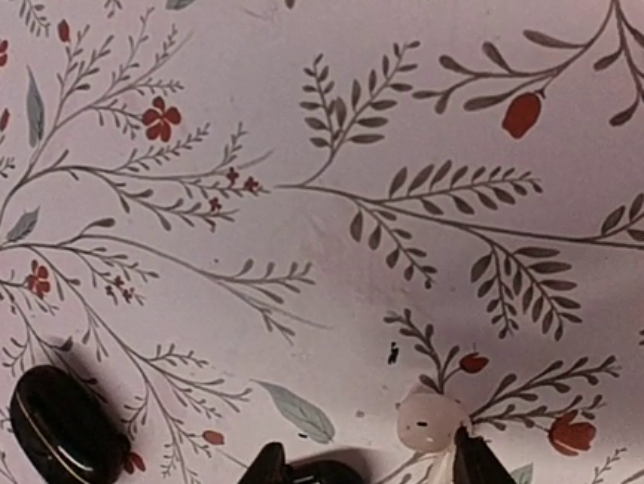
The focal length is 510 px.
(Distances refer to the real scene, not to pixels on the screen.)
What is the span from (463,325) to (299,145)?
0.199 feet

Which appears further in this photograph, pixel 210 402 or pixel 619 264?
pixel 210 402

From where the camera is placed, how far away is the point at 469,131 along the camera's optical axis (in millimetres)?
111

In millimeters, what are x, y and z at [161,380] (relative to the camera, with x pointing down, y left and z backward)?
(46, 53, -158)

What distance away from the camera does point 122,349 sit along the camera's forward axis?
0.164 m

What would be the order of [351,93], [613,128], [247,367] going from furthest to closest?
[247,367] → [351,93] → [613,128]

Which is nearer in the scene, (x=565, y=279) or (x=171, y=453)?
(x=565, y=279)

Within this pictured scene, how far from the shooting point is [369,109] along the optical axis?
11.9 centimetres

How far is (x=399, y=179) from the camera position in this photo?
0.391 feet

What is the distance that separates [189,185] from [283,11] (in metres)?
0.055

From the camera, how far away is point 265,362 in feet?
0.462

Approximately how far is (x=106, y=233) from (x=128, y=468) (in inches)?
3.57

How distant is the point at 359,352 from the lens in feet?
0.425

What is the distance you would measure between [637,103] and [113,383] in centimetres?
18.2

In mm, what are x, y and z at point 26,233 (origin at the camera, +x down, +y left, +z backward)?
(-2, 117, -178)

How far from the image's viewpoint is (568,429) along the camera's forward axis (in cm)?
11.1

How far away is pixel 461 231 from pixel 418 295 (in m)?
0.019

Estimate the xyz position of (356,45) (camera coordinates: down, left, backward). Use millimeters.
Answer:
(-48, -8, -118)

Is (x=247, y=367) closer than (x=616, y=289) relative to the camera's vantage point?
No

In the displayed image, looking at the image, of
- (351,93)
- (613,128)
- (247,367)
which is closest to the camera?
(613,128)

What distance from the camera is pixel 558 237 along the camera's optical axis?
10.6cm

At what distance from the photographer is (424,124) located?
0.377ft
